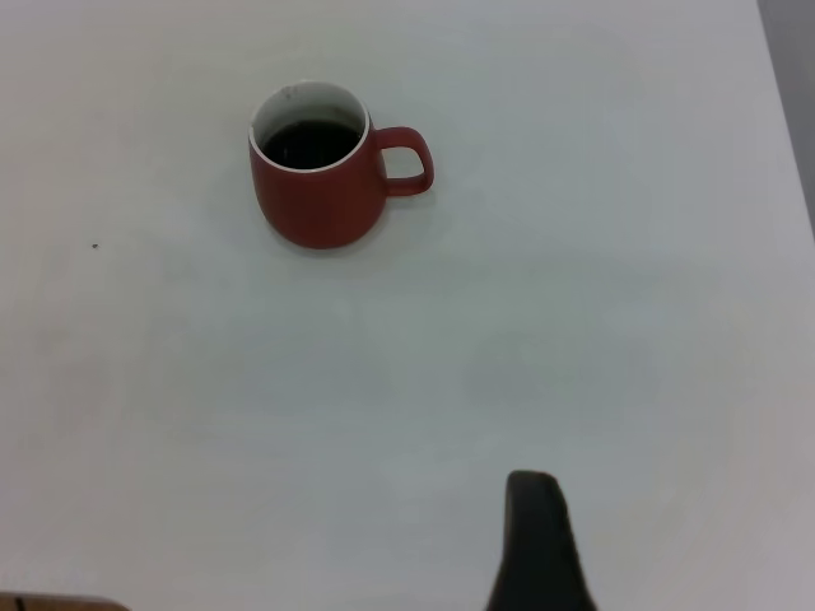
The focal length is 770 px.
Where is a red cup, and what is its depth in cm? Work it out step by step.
Location: (326, 206)
Edges: (281, 89), (375, 221)
Apparent size = sqrt((375 - 281)^2 + (221 - 89)^2) = 162 px
Real size ≈ 11.1 cm
Depth = focal length * real size / apparent size = 770 * 11.1 / 162 = 52.8 cm
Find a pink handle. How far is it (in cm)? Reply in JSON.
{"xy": [391, 136], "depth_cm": 54.1}
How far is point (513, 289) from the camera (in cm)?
55.6
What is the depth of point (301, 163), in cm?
55.3
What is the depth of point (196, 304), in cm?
55.3
